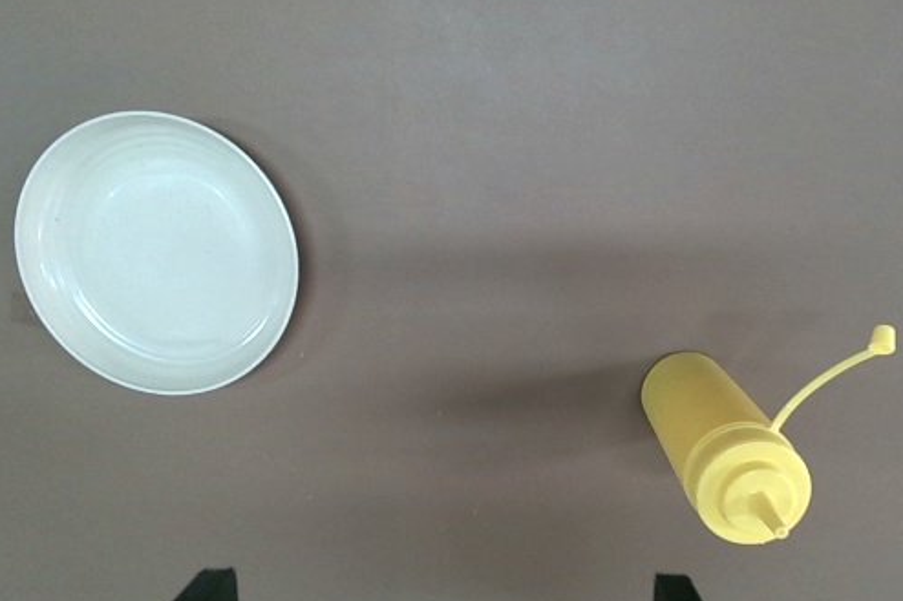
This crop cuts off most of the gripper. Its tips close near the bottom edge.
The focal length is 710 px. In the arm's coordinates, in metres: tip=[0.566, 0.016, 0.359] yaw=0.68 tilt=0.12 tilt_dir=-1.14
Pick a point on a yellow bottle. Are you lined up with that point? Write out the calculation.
Yellow bottle: at (743, 475)
Where the gripper would land: (492, 302)
Offset right in the image ≈ 0.132 m
Offset up in the image ≈ -0.059 m
Image right, in the arm's axes = (cos(yaw), sin(yaw)) = (cos(0.68), sin(0.68)) = (0.778, 0.629)
Image up, in the arm's axes = (-sin(yaw), cos(yaw)) = (-0.629, 0.778)
Move = offset right * image right + offset up * image up = 0.132 * (0.778, 0.629) + (-0.059) * (-0.629, 0.778) = (0.140, 0.037) m
New position = tip + move = (0.566, 0.016) + (0.140, 0.037) = (0.706, 0.053) m
Distance to move = sqrt(0.140^2 + 0.037^2) = 0.145 m
Lined up (within 0.02 m)? 0.145 >= 0.02, so no
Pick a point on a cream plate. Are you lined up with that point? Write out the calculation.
Cream plate: at (158, 253)
Where the gripper would land: (492, 302)
Offset right in the image ≈ -0.240 m
Offset up in the image ≈ 0.040 m
Image right, in the arm's axes = (cos(yaw), sin(yaw)) = (cos(0.68), sin(0.68)) = (0.778, 0.629)
Image up, in the arm's axes = (-sin(yaw), cos(yaw)) = (-0.629, 0.778)
Move = offset right * image right + offset up * image up = -0.240 * (0.778, 0.629) + 0.040 * (-0.629, 0.778) = (-0.212, -0.120) m
New position = tip + move = (0.566, 0.016) + (-0.212, -0.120) = (0.354, -0.104) m
Distance to move = sqrt((-0.212)^2 + (-0.120)^2) = 0.244 m
Lined up (within 0.02 m)? 0.244 >= 0.02, so no
